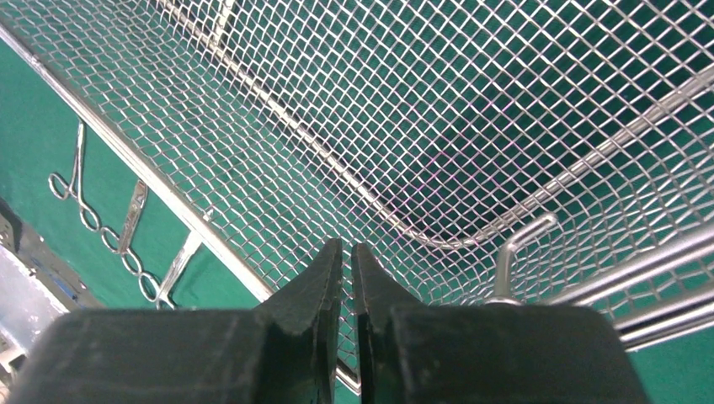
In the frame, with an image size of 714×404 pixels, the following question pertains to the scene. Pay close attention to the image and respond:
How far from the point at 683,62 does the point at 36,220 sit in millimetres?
529

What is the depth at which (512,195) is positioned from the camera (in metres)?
0.162

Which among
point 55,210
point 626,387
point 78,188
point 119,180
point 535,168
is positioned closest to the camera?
point 626,387

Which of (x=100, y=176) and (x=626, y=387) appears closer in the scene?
(x=626, y=387)

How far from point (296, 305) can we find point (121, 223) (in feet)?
0.942

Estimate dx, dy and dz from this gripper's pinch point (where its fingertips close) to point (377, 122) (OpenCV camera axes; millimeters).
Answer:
(15, -59, 27)

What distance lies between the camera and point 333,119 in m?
0.187

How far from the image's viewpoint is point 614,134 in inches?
5.37

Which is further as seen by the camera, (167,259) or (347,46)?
(167,259)

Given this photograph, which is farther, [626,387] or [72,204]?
[72,204]

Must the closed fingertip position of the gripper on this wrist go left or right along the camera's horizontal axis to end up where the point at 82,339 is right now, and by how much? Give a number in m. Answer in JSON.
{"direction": "left", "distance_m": 0.022}

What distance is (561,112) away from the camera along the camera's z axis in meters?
0.142

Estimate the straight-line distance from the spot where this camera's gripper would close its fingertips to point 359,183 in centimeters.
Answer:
5.1

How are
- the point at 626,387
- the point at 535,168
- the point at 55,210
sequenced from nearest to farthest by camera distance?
the point at 626,387 < the point at 535,168 < the point at 55,210

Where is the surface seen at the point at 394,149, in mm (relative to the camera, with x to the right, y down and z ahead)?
(21, -28, 179)

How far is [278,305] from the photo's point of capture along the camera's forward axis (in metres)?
0.083

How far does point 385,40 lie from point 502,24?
48mm

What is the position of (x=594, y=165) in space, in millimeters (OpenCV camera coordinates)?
(96, -16, 144)

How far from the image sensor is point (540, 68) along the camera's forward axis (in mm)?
138

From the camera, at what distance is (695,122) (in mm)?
122

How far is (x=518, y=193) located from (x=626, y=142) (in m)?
0.043

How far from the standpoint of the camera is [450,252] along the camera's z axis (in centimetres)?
17.9

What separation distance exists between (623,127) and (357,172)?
11.3 centimetres

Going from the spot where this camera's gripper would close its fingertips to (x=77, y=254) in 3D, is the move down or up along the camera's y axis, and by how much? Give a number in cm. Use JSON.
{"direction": "down", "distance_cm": 3.2}

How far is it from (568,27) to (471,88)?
0.039m

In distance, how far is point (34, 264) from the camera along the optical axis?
0.454 m

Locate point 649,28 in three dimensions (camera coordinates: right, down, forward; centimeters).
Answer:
(9.8, -5.9, 11.9)
